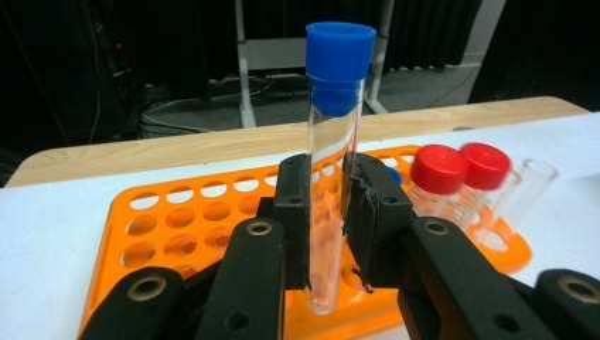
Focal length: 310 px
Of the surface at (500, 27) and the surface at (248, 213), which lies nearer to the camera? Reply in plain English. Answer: The surface at (248, 213), by the look of it.
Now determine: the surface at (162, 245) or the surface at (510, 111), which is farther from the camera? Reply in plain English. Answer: The surface at (510, 111) sits farther back.
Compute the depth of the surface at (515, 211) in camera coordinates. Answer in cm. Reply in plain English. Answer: Estimated at 17.3 centimetres.
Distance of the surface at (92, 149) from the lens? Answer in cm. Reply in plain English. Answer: I'd estimate 36.5 centimetres.
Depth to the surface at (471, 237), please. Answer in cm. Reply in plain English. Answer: About 18.2 centimetres.
